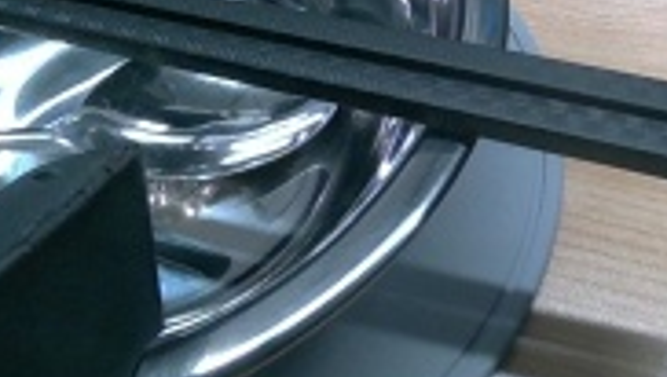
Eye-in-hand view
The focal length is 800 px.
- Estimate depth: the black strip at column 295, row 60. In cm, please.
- About 10.9 cm.
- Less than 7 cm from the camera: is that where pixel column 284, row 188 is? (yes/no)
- No.
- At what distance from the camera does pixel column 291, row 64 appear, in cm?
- About 10.9 cm.
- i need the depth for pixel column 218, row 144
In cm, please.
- About 15.2 cm.
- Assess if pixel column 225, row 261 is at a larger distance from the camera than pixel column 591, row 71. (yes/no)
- Yes.
